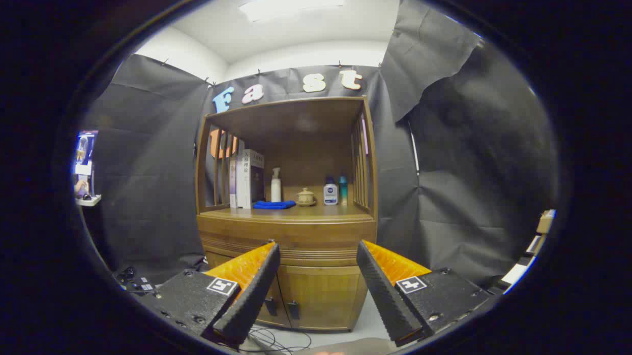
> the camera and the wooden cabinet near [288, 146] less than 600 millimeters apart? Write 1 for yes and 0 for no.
0
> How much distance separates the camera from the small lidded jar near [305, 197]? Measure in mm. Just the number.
681
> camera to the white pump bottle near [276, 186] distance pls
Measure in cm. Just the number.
72.8
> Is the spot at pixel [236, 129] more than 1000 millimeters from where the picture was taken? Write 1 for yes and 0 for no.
0
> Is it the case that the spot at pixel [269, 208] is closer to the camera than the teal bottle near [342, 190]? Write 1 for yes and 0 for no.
1
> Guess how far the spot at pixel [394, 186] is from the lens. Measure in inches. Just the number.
37.4
